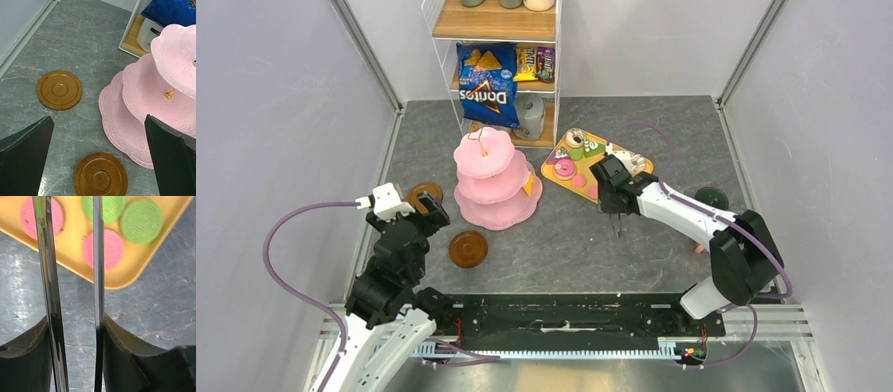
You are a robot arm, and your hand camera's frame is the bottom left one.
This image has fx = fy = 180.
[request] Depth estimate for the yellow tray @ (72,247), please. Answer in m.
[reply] 0.194 m
